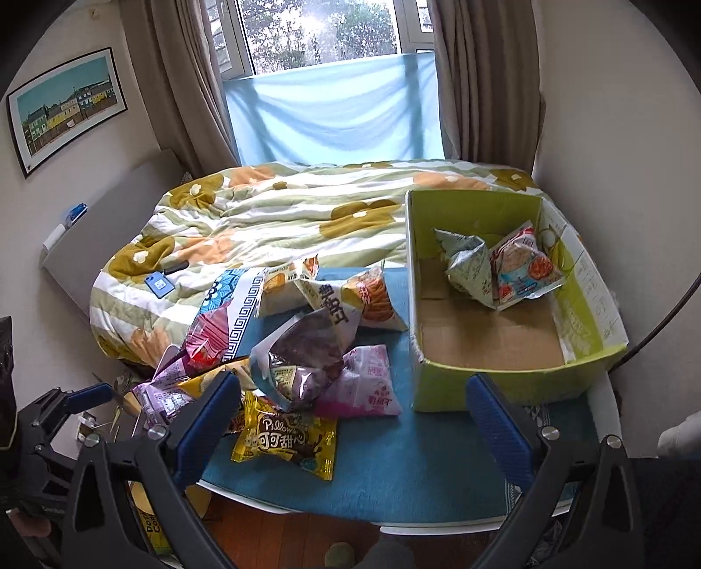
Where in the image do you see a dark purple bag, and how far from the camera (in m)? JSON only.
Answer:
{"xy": [302, 355], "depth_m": 0.266}

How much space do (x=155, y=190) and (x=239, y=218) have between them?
68.2 centimetres

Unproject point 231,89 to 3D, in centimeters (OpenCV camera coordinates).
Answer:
(-72.4, -126.1, 113.0)

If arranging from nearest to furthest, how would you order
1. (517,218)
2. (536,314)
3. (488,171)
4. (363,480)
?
(363,480) → (536,314) → (517,218) → (488,171)

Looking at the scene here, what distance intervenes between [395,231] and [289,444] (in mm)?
690

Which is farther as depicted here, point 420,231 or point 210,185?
point 210,185

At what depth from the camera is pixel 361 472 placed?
253 millimetres

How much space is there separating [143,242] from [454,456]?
1.297 metres

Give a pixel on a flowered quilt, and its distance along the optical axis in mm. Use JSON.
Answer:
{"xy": [285, 219], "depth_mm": 1010}

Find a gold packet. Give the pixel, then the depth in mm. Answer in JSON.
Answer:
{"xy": [285, 438], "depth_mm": 249}

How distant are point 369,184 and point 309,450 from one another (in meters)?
0.998

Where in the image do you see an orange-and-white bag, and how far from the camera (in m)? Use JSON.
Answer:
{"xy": [368, 298], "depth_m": 0.339}

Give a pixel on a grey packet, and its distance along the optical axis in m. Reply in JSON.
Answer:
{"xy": [467, 267], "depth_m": 0.331}

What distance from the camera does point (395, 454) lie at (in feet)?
0.858

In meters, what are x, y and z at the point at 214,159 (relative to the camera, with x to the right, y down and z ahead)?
(-0.835, -0.836, 1.313)

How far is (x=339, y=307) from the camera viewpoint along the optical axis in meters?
0.335

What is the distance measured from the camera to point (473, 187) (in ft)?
2.983

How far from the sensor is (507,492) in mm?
200

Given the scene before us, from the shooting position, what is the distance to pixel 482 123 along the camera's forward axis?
1089 millimetres

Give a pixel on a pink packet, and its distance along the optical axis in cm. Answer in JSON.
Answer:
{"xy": [373, 381], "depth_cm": 28.8}

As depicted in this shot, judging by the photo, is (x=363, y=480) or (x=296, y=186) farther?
(x=296, y=186)

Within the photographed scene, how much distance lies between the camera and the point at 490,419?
87 millimetres

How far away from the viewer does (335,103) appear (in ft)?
4.064
